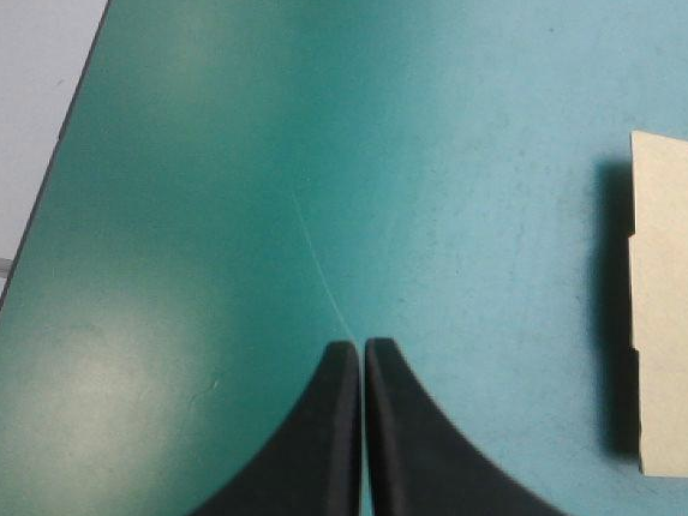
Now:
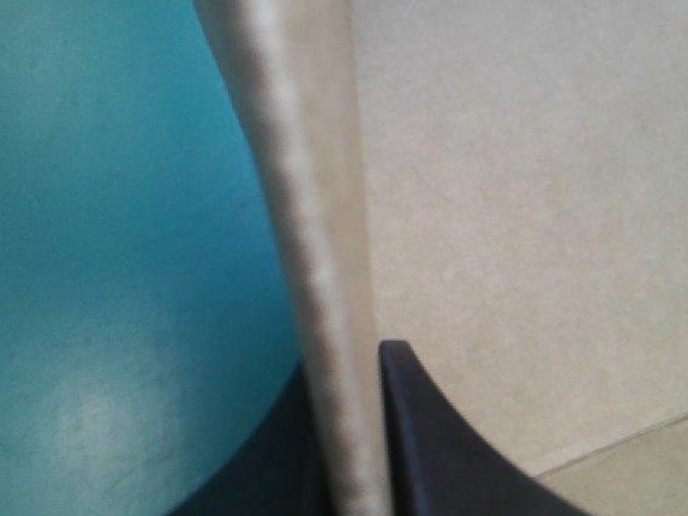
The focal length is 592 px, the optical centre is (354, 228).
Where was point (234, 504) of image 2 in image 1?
on the gripper
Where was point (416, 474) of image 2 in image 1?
on the gripper
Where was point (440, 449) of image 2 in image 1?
on the gripper
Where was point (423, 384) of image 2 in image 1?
on the gripper
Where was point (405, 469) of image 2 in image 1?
on the gripper
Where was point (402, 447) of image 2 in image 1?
on the gripper
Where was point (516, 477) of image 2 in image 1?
on the gripper
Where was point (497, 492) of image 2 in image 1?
on the gripper
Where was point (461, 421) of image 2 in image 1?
on the gripper
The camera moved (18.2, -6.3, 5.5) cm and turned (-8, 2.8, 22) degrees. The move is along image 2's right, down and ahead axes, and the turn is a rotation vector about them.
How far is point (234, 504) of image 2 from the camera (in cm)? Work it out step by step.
Match in image 1: it moves with the camera, so can't triangulate
Estimated depth ≈ 6.6 cm
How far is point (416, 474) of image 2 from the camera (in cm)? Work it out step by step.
Match in image 1: it moves with the camera, so can't triangulate
Estimated depth ≈ 7.2 cm
